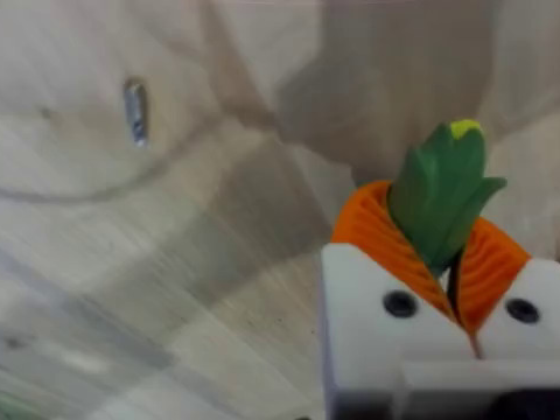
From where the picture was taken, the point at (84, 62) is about 167 mm away.
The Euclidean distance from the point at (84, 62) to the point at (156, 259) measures 103 mm.
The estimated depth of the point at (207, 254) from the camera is 231 mm.
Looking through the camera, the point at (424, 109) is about 192 mm away.
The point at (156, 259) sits 229 mm from the camera.
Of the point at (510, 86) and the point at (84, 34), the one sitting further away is the point at (510, 86).
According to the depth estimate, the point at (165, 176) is 200 mm from the camera.
